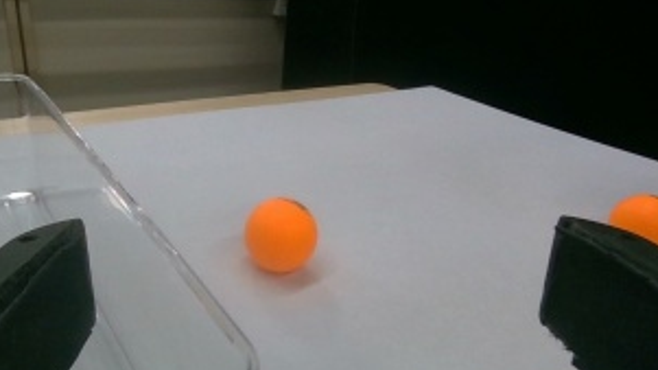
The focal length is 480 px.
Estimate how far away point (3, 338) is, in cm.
6.2
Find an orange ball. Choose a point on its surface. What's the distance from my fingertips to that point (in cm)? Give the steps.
Where the fingertips would meet: at (309, 237), depth ≈ 11.4 cm
Orange ball: at (280, 235), depth ≈ 24.5 cm
Forward = object depth − fingertip depth = 24.5 − 11.4 = 13.1 cm
Right of the fingertips ≈ -0.4 cm
Down from the fingertips ≈ 0.8 cm
Straight-line distance = √(forward² + right² + down²) = √(13.1² + (-0.4)² + 0.8²) = 13.1 cm
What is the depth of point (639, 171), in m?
0.47
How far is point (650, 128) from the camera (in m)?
0.77
